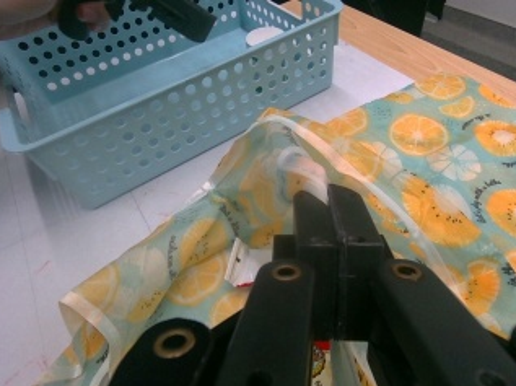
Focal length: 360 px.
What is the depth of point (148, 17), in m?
0.415
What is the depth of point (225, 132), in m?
0.332
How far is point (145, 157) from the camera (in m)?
0.297
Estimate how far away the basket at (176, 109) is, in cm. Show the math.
Actual span ≈ 28.1 cm
Edge pixels: (0, 137), (334, 45)
Apparent span = sqrt((334 - 0)^2 + (137 - 45)^2) = 346 px
Distance = focal length * actual span / apparent span = 360 * 28.1 / 346 = 29.2 cm
